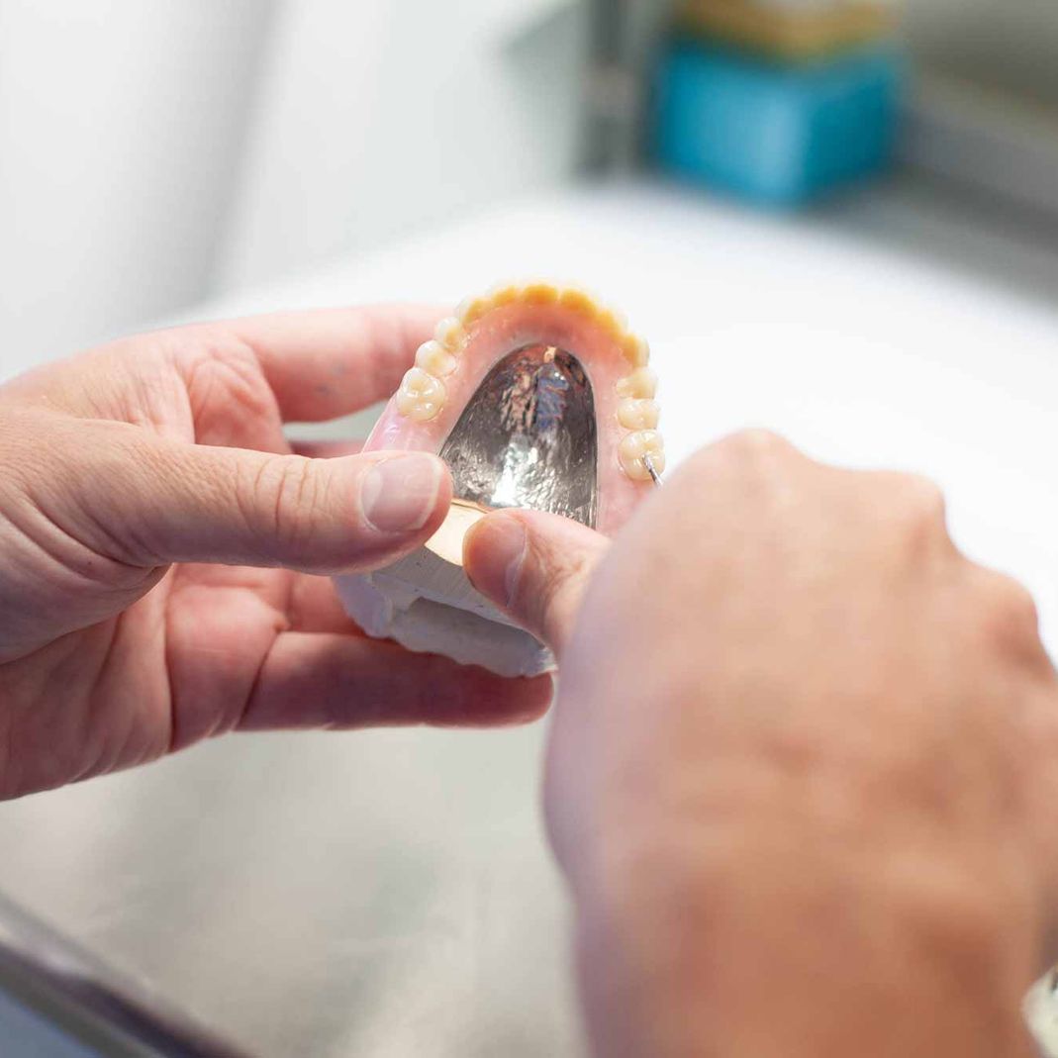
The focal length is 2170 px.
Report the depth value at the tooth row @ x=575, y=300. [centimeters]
48.5
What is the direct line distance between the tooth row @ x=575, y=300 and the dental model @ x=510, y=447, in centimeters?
4.2
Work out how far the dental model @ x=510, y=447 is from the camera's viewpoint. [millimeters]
508
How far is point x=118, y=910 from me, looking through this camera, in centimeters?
50.6
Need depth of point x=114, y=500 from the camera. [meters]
0.455
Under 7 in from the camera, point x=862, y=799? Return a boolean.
false
